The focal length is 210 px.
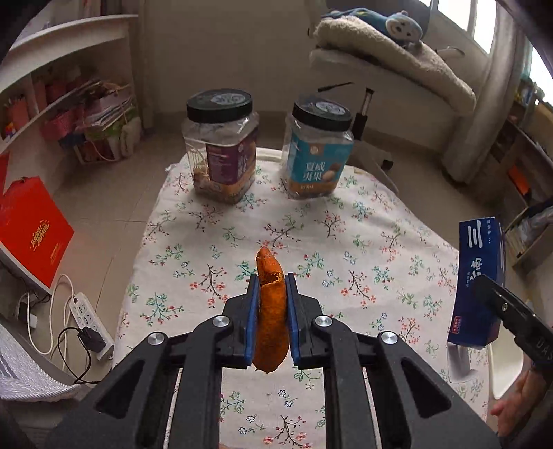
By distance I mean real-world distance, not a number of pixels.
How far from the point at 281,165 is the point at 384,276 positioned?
0.280 meters

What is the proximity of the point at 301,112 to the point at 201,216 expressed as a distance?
0.219 meters

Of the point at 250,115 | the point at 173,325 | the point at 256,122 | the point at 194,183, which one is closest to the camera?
the point at 173,325

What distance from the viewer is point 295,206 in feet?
1.165

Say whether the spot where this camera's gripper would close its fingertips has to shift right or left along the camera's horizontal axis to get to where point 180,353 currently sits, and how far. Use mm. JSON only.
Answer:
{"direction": "left", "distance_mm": 34}

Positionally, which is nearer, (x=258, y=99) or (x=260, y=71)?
(x=260, y=71)

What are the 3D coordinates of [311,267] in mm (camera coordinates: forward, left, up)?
(293, -55, -55)

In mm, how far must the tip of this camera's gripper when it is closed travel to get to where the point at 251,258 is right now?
162

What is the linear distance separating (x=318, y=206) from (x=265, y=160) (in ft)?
0.505

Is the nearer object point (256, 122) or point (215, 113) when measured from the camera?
point (215, 113)

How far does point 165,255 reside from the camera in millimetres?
277

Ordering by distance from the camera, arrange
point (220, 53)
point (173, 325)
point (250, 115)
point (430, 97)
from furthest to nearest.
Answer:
point (220, 53) > point (430, 97) > point (250, 115) > point (173, 325)

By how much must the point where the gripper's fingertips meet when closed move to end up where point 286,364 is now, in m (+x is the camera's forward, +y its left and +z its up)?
(0.076, -0.017, -0.120)

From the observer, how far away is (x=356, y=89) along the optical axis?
0.954m

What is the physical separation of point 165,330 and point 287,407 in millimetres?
169

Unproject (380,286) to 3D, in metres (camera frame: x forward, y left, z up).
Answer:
(0.280, -0.160, -0.086)

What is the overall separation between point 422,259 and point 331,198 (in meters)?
0.210

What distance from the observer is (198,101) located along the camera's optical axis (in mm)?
242

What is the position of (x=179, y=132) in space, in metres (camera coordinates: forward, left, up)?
(1.022, 0.518, 0.535)

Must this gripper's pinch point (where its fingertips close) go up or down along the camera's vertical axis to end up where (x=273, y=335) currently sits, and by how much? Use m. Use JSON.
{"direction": "down", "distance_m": 0.019}

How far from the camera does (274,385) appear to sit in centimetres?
19.0

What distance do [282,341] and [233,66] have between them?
1.203m

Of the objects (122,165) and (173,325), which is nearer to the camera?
(173,325)

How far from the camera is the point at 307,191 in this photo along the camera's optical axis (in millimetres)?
363

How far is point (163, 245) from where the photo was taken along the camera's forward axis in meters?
0.289

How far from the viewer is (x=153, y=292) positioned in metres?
0.239

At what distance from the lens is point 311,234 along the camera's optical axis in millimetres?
324
